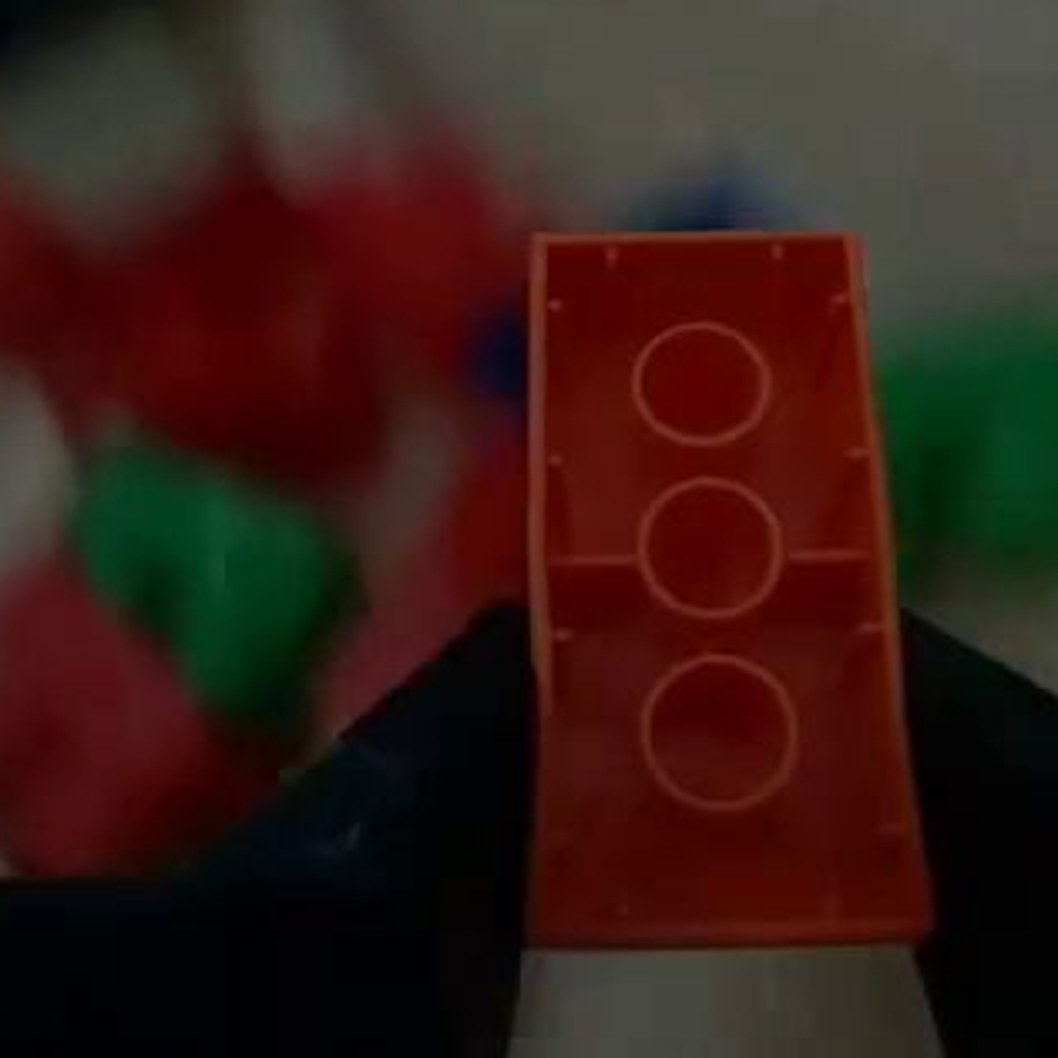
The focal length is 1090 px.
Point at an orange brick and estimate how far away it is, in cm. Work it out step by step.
Location: (717, 596)
Edge pixels: (717, 237), (729, 945)
Span in pixels = √((729 - 717)² + (945 - 237)²) = 708 px
Real span ≈ 6.2 cm
Depth = focal length · real span / span in pixels = 1090 · 6.2 / 708 = 9.5 cm
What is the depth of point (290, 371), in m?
0.230
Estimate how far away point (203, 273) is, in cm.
26.0
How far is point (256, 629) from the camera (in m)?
0.195
